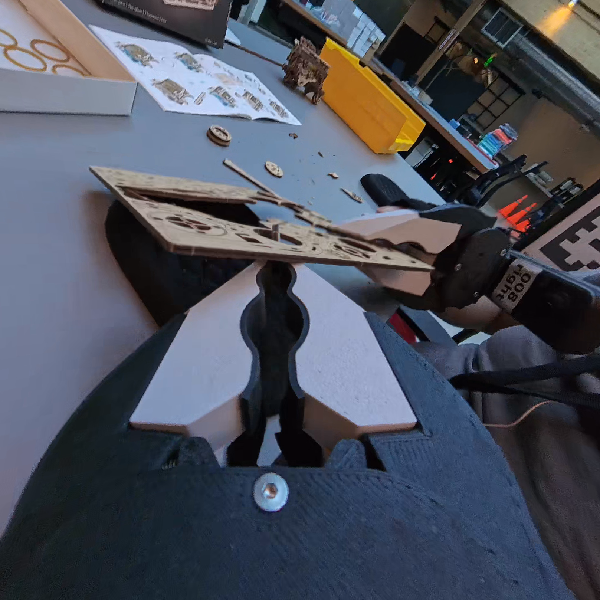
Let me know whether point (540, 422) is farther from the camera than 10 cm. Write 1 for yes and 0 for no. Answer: 1
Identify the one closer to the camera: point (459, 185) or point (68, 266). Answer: point (68, 266)
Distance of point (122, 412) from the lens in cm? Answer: 6.6
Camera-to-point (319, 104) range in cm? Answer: 70.0
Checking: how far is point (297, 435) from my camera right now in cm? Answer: 18.3
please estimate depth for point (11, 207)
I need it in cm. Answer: 15.3
